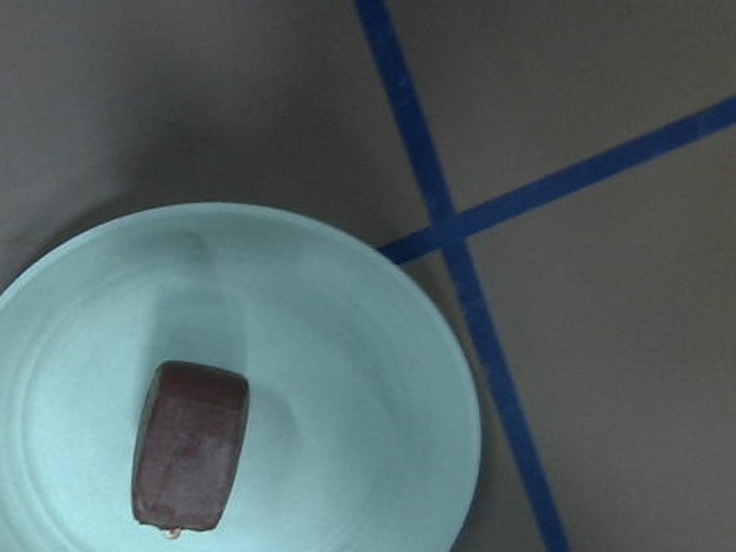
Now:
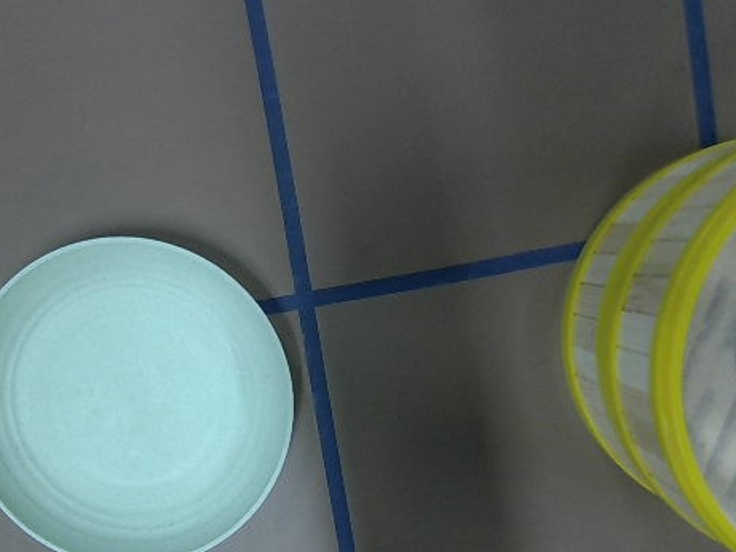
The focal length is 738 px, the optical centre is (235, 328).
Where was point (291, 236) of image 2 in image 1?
[412, 134]
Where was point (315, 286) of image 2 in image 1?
[461, 206]
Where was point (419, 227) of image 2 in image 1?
[616, 69]
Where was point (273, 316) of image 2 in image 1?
[408, 265]
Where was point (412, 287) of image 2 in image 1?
[615, 170]
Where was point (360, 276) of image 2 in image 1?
[531, 172]
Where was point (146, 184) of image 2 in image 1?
[154, 102]
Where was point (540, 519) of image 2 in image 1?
out of view
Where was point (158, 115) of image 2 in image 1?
out of view
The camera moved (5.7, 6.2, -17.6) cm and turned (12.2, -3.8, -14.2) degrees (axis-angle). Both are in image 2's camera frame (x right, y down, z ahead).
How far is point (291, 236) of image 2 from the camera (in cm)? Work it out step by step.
Match in image 1: (412, 134)
Lens distortion: small
Corrected for the turn = (412, 134) rotated by (-12.2, 3.8, 14.2) degrees = (482, 346)
Shift in x = 482 − 291 = 191 px
Pixels from centre = 482 − 235 = 247 px
Depth = (focal length × move right − pixels from centre × move ahead) / shift = (738 × 5.7 − 247 × (-17.6)) / 191 = (4206.6 − (-4347.2)) / 191 = 8553.8 / 191 = 44.8 cm
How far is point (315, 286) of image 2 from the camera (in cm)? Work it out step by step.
Match in image 1: (461, 206)
Lens distortion: small
Corrected for the turn = (461, 206) rotated by (-12.2, 3.8, 14.2) degrees = (518, 428)
Shift in x = 518 − 315 = 203 px
Pixels from centre = 518 − 235 = 283 px
Depth = (focal length × move right − pixels from centre × move ahead) / shift = (738 × 5.7 − 283 × (-17.6)) / 203 = (4206.6 − (-4980.8)) / 203 = 9187.4 / 203 = 45.3 cm
